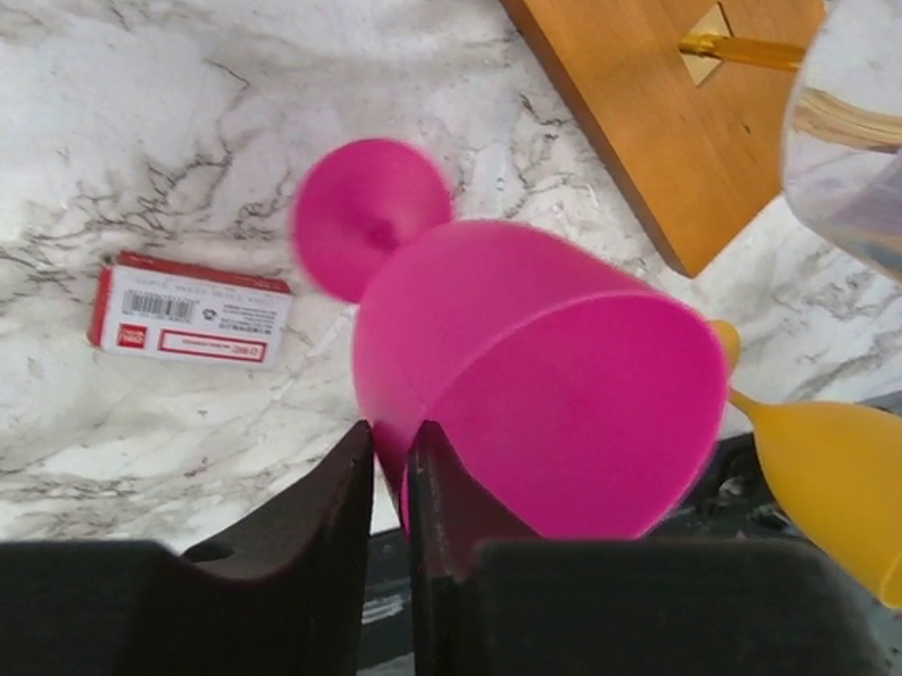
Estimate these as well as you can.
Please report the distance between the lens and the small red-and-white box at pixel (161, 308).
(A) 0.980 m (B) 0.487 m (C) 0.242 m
(C)
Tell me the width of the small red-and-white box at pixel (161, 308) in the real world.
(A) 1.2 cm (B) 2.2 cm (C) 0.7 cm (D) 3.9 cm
(D)
